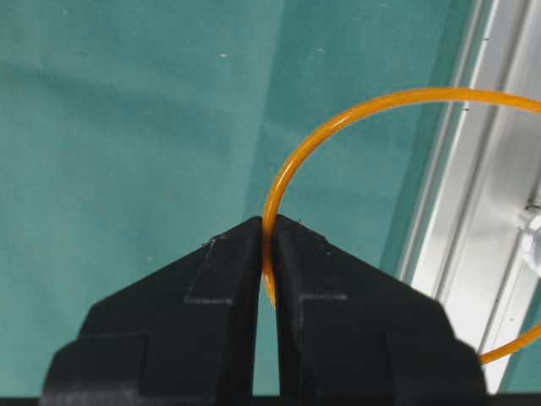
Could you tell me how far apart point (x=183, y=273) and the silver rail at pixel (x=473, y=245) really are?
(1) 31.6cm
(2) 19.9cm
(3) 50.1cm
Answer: (2) 19.9cm
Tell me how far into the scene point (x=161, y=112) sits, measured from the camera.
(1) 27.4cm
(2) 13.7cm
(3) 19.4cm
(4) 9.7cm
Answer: (1) 27.4cm
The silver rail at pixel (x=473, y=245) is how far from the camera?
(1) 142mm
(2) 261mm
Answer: (2) 261mm
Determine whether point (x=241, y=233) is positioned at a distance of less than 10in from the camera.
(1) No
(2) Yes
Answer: (2) Yes
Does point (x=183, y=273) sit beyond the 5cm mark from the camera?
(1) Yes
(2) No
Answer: (1) Yes
